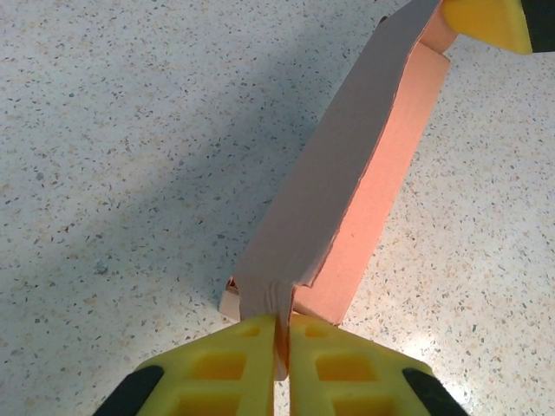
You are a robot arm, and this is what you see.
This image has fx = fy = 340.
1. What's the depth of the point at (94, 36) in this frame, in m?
0.251 metres
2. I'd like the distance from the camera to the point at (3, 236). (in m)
0.193 metres
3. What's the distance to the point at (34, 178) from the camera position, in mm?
207 millimetres
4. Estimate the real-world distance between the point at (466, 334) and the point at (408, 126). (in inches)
6.1 inches
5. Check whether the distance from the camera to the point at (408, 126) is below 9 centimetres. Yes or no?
no
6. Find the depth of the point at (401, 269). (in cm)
23.5 centimetres
